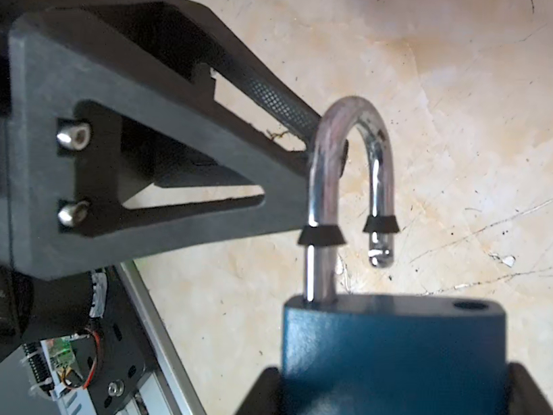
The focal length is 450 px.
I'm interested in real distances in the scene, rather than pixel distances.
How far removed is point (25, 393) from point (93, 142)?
474 millimetres

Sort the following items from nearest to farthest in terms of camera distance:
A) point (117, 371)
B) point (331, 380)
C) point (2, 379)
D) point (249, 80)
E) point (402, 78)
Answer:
1. point (331, 380)
2. point (249, 80)
3. point (402, 78)
4. point (117, 371)
5. point (2, 379)

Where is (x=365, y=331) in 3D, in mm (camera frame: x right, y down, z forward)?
(17, 21, 87)

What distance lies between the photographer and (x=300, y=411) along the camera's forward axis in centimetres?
9.2

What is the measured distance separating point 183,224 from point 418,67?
0.723 ft

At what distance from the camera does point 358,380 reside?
0.087 m

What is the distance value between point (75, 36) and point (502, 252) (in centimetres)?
23.7

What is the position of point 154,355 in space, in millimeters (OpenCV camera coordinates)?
(-93, 110, 429)

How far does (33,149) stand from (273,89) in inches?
2.73

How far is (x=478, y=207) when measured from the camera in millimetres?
265

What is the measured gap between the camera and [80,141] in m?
0.130

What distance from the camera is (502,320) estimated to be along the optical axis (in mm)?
82

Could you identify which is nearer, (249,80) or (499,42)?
(249,80)

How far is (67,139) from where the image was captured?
12.6 cm

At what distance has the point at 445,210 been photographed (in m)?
0.279

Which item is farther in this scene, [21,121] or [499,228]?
[499,228]

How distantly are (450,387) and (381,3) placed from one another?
29.3cm

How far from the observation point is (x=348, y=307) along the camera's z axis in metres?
0.092

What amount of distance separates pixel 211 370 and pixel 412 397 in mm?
326

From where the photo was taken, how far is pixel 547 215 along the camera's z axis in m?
0.240

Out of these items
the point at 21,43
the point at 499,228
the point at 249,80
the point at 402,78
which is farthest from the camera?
the point at 402,78

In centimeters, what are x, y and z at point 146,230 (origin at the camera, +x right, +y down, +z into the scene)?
(-3.3, 0.5, 13.9)

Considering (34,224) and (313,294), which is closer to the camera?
(313,294)
